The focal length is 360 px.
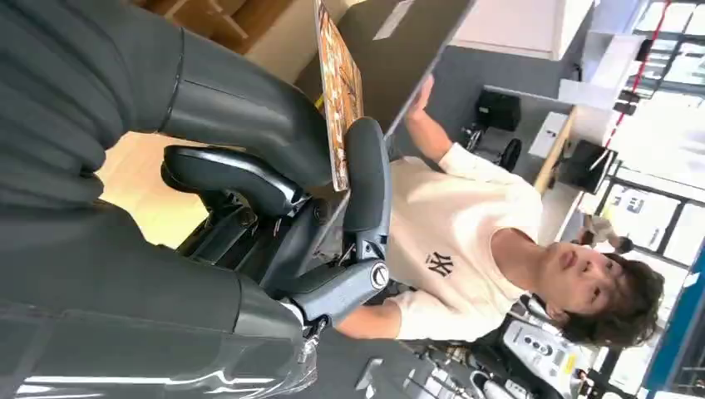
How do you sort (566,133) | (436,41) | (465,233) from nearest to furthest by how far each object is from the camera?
(436,41)
(465,233)
(566,133)

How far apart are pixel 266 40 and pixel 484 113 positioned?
3.176 metres

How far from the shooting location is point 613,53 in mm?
4792

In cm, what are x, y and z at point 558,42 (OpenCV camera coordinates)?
(37.6, -29.3, 65.4)

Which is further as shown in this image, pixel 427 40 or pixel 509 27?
pixel 509 27

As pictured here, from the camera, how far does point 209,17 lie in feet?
1.055

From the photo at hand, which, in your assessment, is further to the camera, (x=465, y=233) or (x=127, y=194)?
(x=465, y=233)

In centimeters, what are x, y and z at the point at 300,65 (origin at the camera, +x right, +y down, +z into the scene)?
(-7.8, -20.3, 53.2)

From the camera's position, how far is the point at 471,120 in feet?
10.458

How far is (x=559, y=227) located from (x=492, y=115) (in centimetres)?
109.1

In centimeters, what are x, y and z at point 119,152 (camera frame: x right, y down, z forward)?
(-25.9, -5.5, 39.5)

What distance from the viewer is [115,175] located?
400 mm

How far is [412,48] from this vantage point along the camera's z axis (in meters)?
0.377

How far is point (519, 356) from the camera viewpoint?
1755 millimetres

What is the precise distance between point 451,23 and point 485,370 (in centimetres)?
192.8

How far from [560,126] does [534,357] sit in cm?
181.5

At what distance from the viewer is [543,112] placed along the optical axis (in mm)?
2908

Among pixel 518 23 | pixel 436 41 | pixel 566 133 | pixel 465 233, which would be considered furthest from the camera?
pixel 566 133

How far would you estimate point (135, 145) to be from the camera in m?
0.406

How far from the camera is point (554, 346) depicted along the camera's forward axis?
1767 millimetres

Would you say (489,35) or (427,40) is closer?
(427,40)

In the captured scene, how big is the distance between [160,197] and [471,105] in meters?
3.036

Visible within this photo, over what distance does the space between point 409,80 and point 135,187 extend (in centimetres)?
33.5
